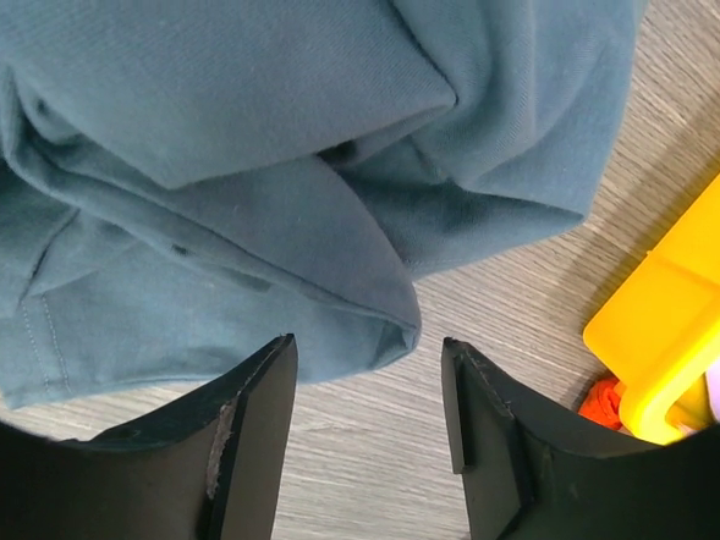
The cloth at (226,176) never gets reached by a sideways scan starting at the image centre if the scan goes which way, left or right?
right
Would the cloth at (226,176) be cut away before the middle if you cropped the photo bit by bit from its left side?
yes
